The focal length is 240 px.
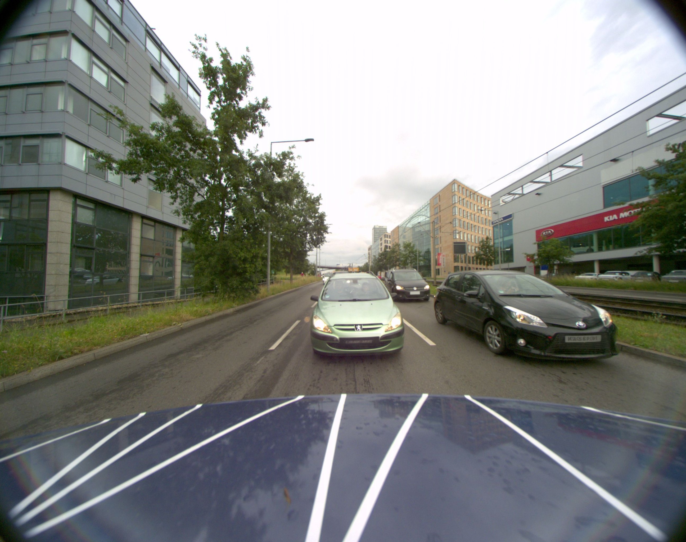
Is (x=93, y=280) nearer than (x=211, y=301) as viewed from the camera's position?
No

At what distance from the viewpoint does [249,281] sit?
487 inches

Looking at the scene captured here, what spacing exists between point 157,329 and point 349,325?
5984 mm

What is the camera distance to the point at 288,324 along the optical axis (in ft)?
26.0

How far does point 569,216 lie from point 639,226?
23.5 m

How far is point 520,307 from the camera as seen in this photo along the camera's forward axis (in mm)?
4252

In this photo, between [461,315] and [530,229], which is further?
[530,229]

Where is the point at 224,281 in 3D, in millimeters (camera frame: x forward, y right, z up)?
(11699, -5840, -360)

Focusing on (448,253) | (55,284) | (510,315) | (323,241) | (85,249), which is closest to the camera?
(510,315)

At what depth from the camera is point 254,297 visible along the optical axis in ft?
47.2

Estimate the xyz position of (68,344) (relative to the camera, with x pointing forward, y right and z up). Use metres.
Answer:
(5.07, -5.80, -1.48)

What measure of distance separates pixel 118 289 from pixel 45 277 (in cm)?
413

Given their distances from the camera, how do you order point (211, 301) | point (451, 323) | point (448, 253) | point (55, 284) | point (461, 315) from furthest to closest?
point (448, 253) → point (55, 284) → point (211, 301) → point (451, 323) → point (461, 315)

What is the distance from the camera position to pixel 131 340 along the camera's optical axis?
18.9ft

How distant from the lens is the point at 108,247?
18198 mm

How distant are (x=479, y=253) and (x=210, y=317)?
139 ft

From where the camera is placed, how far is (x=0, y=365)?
12.6 feet

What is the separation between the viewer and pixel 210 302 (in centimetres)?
1100

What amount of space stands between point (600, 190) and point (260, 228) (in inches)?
1735

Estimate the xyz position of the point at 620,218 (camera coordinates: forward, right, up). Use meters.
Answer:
(29.81, 34.20, 6.84)

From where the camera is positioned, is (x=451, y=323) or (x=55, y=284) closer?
(x=451, y=323)

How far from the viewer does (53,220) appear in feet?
49.6

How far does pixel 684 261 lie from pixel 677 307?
137 feet
